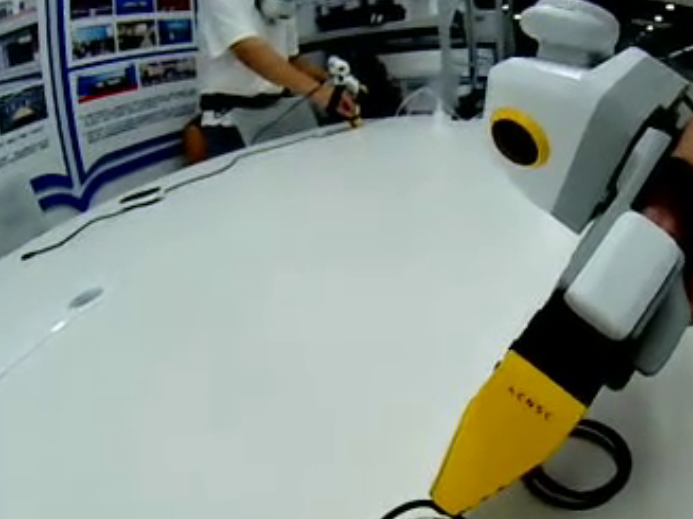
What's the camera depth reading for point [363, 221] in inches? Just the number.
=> 19.0
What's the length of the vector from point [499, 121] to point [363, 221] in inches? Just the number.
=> 12.6
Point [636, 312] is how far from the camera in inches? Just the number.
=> 3.8
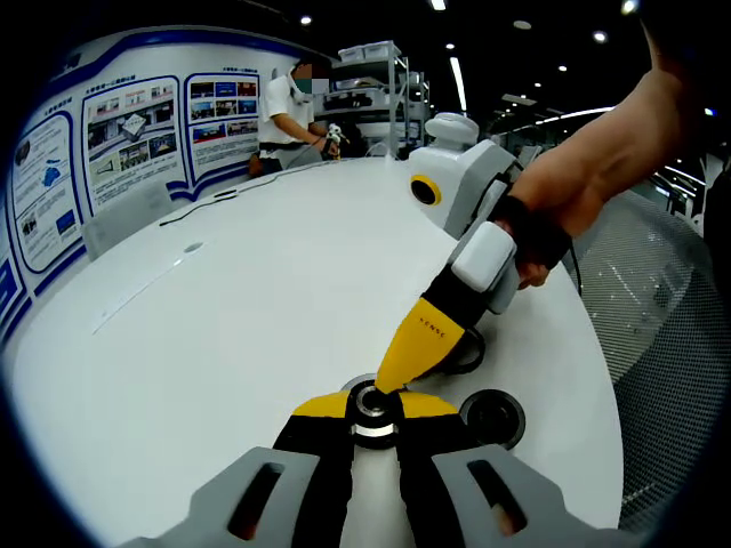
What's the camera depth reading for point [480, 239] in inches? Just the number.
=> 4.2
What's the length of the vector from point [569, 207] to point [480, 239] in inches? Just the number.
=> 3.8
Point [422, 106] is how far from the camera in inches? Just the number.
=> 110.2
